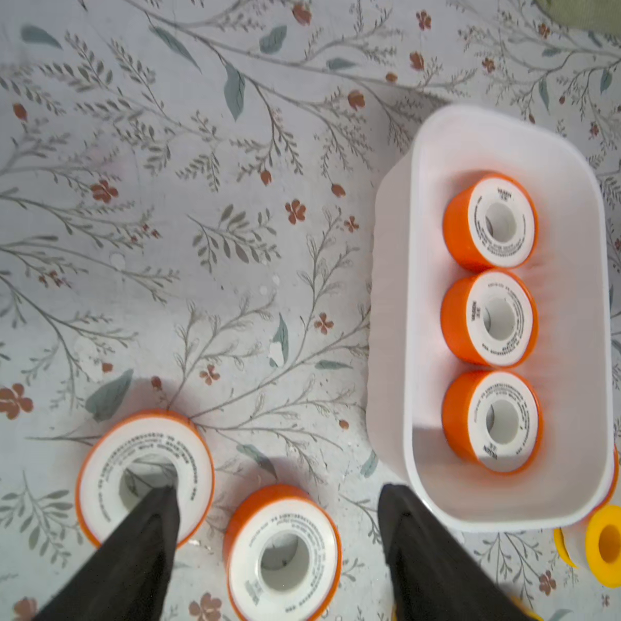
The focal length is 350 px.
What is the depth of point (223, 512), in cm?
21.8
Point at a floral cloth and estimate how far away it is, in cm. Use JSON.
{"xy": [96, 177], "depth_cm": 21.5}
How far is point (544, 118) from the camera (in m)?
0.327
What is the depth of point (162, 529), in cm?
8.3
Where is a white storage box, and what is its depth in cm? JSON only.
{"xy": [469, 141], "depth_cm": 24.7}
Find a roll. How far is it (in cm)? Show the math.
Position in the image: (282, 548)
Endpoints: (223, 552), (341, 552)
Apparent span = 341 - 223 = 118 px
Actual span ≈ 7.1 cm
Distance from the camera = focal length × actual span / apparent span = 350 × 7.1 / 118 = 21.1 cm
